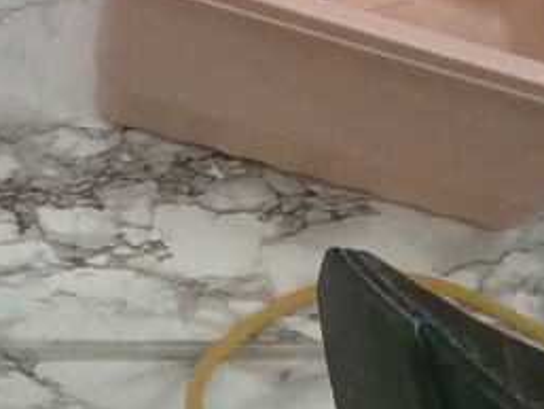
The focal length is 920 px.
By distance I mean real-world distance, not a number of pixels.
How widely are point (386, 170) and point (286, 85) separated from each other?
3.48 inches

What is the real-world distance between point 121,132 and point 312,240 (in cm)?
11.5

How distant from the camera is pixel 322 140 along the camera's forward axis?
467 mm

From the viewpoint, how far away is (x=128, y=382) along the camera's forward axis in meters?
0.419

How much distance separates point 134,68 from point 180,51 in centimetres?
3.1

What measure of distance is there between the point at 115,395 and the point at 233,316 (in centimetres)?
7.3

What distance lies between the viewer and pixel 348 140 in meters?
0.463

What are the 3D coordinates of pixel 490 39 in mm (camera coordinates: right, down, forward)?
(134, -105, 603)

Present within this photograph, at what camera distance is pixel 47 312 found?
16.63 inches

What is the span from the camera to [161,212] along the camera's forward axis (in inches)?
18.46

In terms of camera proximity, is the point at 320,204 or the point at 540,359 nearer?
the point at 540,359

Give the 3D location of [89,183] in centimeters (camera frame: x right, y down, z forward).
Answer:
(-9.4, -1.1, 46.3)

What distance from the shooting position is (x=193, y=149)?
1.621 ft

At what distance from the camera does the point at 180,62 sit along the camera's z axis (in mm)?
418

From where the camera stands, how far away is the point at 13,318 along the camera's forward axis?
415mm

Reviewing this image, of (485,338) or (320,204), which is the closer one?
(485,338)

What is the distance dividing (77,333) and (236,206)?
11.2 cm

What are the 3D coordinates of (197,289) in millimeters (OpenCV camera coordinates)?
(-38, 41, 455)

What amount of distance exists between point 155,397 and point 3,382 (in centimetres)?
7.0

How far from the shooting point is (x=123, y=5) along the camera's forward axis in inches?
15.29
